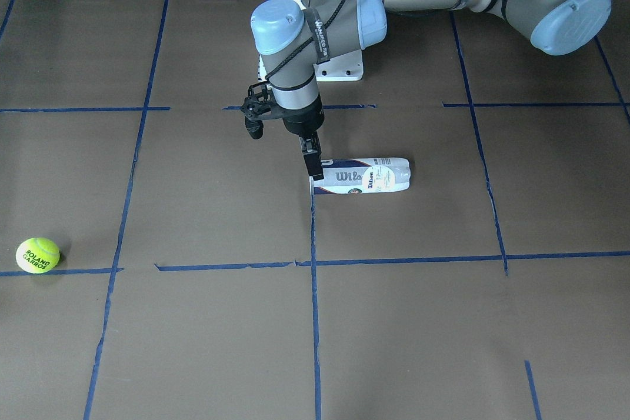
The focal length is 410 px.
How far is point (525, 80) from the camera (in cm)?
106.4
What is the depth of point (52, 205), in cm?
85.9
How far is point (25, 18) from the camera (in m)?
1.07
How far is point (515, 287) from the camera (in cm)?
83.2
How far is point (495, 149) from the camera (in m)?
0.97
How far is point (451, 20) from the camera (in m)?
1.14
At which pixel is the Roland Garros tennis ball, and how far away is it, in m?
(39, 255), 0.761 m
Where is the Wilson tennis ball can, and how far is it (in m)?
(358, 175), 0.857 m
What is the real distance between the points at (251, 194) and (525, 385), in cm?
66.0
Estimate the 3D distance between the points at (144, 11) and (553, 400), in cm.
132.8
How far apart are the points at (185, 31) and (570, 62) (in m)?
1.03
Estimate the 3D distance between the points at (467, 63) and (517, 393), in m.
0.80
